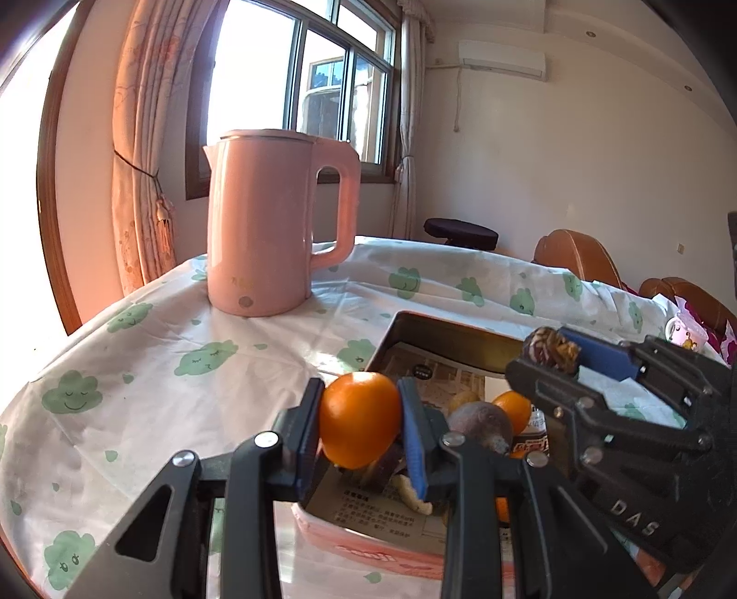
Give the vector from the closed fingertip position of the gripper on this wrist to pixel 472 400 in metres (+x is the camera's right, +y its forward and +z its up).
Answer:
(0.082, 0.058, -0.027)

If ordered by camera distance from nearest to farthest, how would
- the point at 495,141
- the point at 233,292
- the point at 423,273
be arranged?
the point at 233,292, the point at 423,273, the point at 495,141

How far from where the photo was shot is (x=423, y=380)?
24.0 cm

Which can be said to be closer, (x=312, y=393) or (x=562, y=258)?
(x=312, y=393)

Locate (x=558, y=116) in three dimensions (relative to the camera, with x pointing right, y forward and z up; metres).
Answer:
(1.693, 1.491, 1.699)

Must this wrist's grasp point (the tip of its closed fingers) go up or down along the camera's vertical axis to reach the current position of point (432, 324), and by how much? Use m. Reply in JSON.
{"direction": "up", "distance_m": 0.026}

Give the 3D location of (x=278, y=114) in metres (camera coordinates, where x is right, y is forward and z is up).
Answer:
(-0.406, 1.098, 1.001)

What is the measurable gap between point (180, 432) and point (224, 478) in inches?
5.60

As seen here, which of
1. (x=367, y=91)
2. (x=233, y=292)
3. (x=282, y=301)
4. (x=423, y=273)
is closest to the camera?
(x=233, y=292)

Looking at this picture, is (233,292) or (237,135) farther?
(233,292)

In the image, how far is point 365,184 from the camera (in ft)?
6.06

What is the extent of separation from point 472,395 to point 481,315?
0.18 meters

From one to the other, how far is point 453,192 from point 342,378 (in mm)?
2565

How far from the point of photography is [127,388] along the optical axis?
18.0cm

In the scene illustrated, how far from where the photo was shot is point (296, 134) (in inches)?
9.82

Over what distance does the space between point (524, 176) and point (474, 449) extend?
8.529 ft

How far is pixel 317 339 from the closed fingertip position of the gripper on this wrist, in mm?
160

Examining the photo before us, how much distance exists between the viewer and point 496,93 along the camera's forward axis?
1.67 metres

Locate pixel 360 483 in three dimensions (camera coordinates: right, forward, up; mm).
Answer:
(0, 148, -101)

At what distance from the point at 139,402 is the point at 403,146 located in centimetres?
238.1

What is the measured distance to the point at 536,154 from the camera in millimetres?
1761

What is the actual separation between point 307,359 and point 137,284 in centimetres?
72.8

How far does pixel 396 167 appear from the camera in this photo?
83.15 inches

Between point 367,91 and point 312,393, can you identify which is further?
point 367,91

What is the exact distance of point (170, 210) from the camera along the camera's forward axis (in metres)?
0.64

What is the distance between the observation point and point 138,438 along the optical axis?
0.14 metres

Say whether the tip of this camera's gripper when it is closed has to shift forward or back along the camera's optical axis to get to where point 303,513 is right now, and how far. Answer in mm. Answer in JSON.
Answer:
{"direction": "back", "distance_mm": 37}
